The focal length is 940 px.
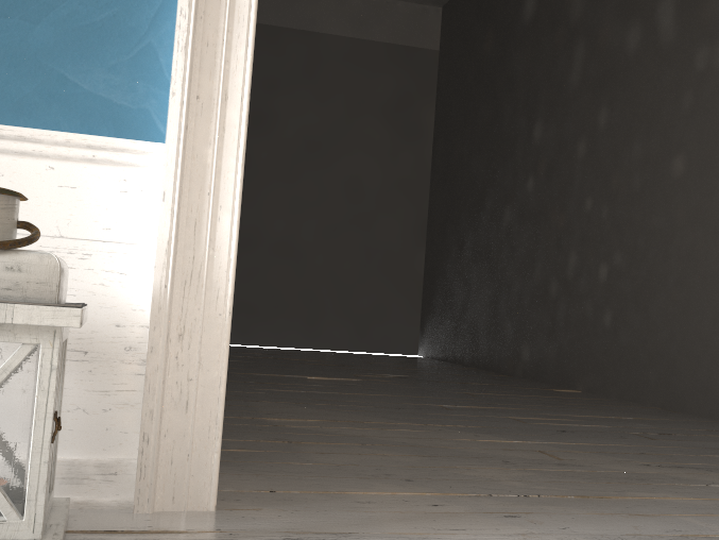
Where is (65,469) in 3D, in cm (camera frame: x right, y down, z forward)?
(-47, 32, 152)

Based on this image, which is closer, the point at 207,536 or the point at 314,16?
the point at 207,536

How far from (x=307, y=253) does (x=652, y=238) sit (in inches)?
149

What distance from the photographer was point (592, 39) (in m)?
5.20

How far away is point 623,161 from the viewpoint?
187 inches

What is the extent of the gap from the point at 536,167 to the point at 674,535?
438cm

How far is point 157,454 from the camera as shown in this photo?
152cm

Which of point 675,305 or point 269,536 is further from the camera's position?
point 675,305

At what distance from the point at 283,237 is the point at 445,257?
4.41 ft

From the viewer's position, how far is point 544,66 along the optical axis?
229 inches

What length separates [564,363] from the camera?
17.1 feet

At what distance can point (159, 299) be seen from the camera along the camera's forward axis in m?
1.52

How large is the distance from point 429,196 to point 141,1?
21.1ft

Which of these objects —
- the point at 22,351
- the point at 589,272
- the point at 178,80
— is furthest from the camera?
the point at 589,272

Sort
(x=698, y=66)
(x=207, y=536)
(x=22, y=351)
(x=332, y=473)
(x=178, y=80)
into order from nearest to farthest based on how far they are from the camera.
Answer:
(x=22, y=351) < (x=207, y=536) < (x=178, y=80) < (x=332, y=473) < (x=698, y=66)

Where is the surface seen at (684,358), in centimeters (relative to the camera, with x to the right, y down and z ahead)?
(143, 39, 408)

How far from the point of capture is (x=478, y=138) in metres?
6.88

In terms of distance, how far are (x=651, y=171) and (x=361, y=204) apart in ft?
12.0

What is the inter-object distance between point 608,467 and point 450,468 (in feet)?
1.46

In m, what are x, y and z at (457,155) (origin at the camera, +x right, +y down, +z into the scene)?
(0.77, -0.90, 7.32)

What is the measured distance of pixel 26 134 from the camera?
4.94 ft

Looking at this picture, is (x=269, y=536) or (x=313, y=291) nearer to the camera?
(x=269, y=536)

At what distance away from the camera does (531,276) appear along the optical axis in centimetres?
575
